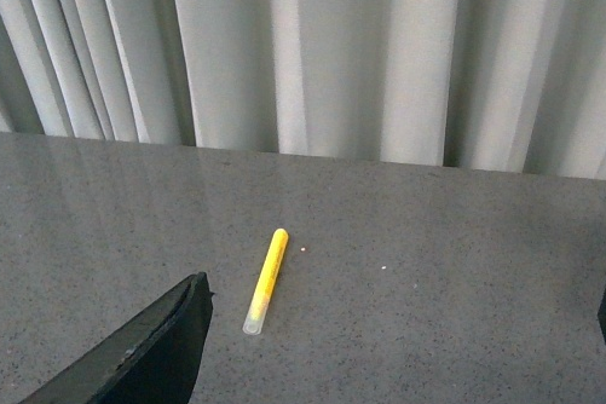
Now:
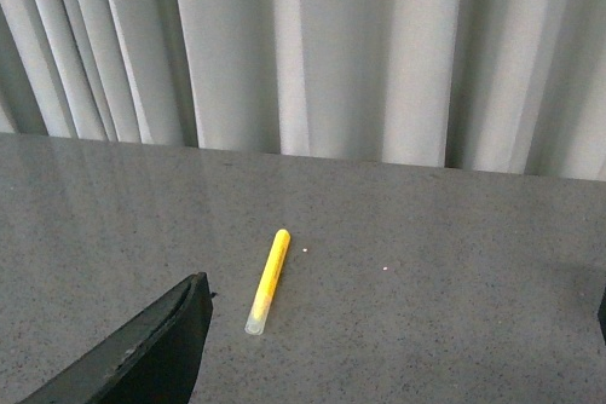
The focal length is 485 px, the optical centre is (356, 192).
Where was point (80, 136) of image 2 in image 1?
[77, 135]
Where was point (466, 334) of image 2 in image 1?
[465, 333]
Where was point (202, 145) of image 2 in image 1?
[200, 144]
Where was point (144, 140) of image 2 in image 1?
[141, 140]
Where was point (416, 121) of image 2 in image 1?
[415, 120]
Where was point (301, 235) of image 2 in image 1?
[299, 234]
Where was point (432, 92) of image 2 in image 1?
[430, 91]
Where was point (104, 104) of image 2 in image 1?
[101, 103]
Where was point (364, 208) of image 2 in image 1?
[362, 207]
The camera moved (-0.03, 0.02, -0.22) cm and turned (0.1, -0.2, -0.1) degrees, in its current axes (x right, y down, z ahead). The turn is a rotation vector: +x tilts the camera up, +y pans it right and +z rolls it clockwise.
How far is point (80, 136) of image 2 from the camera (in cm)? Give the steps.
Same point in image 1: (77, 135)
Lens distortion: small
Corrected for the turn = (77, 135) rotated by (-0.1, 0.2, 0.1) degrees = (79, 135)
Disparity in x = 79 − 80 = -1 px, too small to triangulate
Estimated depth ≈ 70.5 cm
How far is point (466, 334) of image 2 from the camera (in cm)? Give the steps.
Same point in image 1: (465, 333)
Lens distortion: small
Corrected for the turn = (465, 333) rotated by (-0.1, 0.2, 0.1) degrees = (467, 334)
Disparity in x = 467 − 466 = 1 px, too small to triangulate
Estimated depth ≈ 41.9 cm
